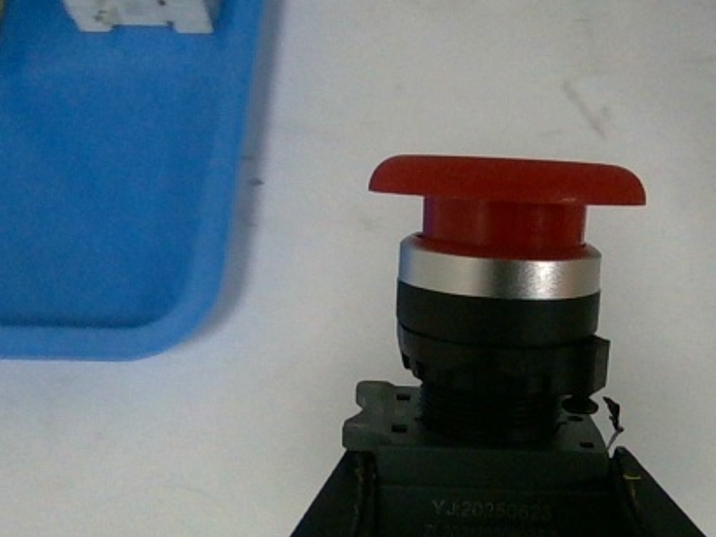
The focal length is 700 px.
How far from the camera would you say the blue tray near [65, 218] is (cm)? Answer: 34.2 centimeters.
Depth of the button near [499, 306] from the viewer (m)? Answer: 0.088 meters.
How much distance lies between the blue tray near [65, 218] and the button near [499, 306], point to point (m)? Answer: 0.299 meters.
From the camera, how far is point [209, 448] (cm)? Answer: 29.0 centimeters.
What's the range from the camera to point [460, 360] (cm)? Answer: 9.1 centimeters.
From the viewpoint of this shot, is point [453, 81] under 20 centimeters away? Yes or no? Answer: No.
